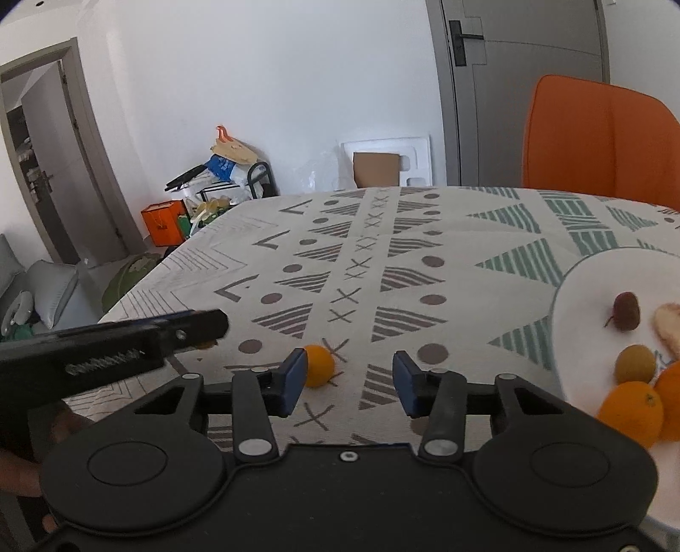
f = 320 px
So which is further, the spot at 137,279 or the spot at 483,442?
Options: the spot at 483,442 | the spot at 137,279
the spot at 137,279

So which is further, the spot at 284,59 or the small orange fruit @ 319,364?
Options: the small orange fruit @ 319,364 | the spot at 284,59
the spot at 284,59

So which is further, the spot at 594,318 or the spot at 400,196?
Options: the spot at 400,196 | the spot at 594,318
the spot at 400,196

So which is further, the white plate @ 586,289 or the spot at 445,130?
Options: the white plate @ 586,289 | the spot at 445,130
the spot at 445,130

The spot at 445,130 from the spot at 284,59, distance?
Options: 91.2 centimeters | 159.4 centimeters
91.2 centimeters

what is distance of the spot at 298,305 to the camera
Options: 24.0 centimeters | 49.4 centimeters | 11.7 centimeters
24.0 centimeters

